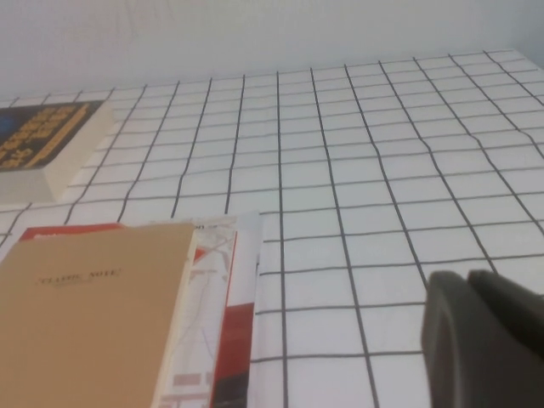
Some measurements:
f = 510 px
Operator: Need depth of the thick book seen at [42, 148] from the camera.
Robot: 20.6 inches
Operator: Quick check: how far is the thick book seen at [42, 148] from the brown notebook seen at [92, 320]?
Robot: 10.9 inches
